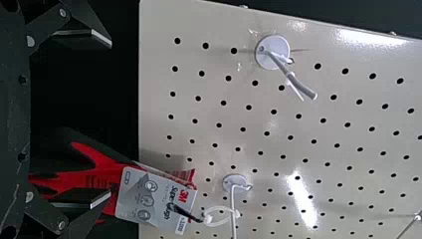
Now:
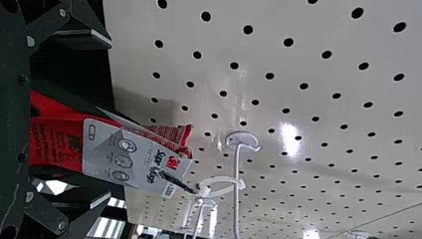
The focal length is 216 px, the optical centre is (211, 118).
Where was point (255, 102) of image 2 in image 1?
[237, 149]
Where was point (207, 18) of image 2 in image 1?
[199, 99]
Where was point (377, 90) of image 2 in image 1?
[315, 130]
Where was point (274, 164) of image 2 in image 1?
[265, 202]
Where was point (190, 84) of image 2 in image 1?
[192, 141]
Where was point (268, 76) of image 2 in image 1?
[242, 130]
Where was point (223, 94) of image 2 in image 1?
[215, 145]
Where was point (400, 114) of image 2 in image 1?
[338, 146]
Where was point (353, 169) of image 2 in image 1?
[330, 199]
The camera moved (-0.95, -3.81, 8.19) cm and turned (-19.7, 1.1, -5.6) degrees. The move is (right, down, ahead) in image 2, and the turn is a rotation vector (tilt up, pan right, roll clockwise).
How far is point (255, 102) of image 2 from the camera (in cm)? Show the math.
Same point in image 1: (237, 149)
Lens distortion: small
Corrected for the turn = (237, 149) rotated by (19.7, -1.1, 5.6) degrees = (233, 76)
Disparity in y = 76 − 102 = -26 px
Pixels from centre = 76 − 118 = -42 px
Depth = (focal length × move down − pixels from centre × move ahead) ÷ disparity = (216 × (-3.81) − (-42) × 8.19) ÷ (-26) = (-822.96 − (-343.98)) ÷ (-26) = -478.98 ÷ (-26) = 18.4 cm
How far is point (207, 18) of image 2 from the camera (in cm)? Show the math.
Same point in image 1: (199, 99)
Lens distortion: small
Corrected for the turn = (199, 99) rotated by (19.7, -1.1, 5.6) degrees = (199, 17)
Disparity in x = 199 − 207 = -8 px, too small to triangulate
Depth by eye ≈ 14.4 cm
